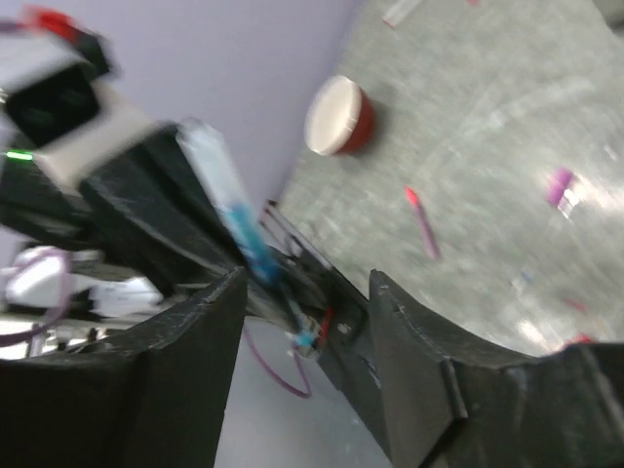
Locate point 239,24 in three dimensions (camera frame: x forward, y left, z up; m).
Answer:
(0.648, 0.136, 0.353)

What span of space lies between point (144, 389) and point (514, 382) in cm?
6.0

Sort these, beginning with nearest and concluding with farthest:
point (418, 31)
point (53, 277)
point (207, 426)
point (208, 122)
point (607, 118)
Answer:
point (207, 426)
point (607, 118)
point (53, 277)
point (418, 31)
point (208, 122)

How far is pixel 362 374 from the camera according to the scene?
48.3 cm

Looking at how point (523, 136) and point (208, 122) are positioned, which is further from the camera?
point (208, 122)

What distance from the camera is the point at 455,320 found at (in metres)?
0.40

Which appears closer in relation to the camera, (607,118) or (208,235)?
(208,235)

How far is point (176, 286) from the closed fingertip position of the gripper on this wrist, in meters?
0.10

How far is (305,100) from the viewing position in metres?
0.75

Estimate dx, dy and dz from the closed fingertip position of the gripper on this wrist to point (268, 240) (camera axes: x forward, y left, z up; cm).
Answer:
(62.7, 9.7, 0.1)

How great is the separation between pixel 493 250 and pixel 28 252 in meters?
0.52

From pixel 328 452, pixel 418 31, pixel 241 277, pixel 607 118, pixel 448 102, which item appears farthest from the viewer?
pixel 418 31

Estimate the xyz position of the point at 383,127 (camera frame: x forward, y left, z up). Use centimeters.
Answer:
(56.5, -9.5, 15.4)

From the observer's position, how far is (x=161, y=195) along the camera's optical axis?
0.633 feet

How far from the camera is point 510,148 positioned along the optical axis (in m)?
0.39

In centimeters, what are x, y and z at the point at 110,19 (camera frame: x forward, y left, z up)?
(57.2, 31.5, 32.1)

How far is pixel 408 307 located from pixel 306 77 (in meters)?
0.70

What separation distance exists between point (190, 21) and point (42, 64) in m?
0.53

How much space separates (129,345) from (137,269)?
150mm

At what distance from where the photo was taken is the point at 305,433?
0.55 metres

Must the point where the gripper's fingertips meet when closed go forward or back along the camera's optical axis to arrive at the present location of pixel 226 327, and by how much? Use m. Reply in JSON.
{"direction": "back", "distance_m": 0.026}

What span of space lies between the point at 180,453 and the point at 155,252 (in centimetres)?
13.3

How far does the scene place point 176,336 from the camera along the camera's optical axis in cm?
8.4

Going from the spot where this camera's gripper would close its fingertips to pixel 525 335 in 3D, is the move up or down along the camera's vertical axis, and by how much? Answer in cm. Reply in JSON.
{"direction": "down", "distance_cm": 7.5}

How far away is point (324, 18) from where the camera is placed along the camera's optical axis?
701 millimetres

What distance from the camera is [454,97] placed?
1.527ft

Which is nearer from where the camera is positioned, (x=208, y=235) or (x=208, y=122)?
(x=208, y=235)
